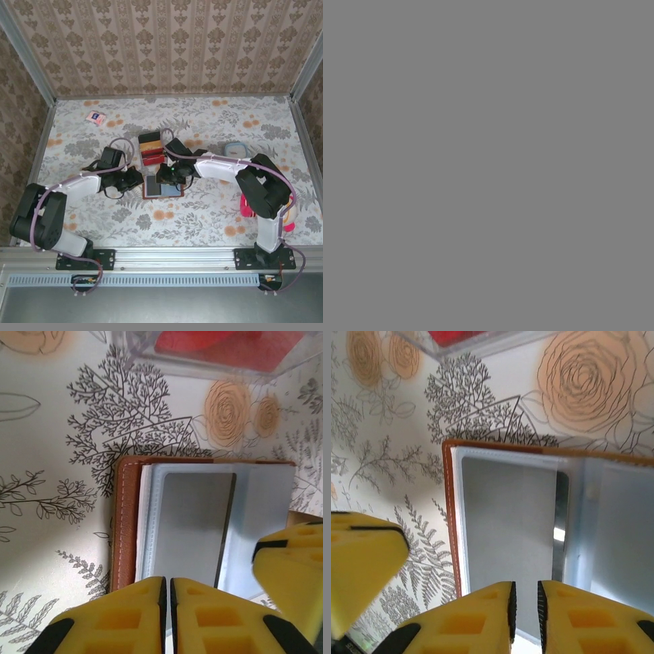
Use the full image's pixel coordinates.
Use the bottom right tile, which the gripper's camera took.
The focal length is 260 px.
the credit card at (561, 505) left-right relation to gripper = right
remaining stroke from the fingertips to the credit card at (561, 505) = 2 centimeters
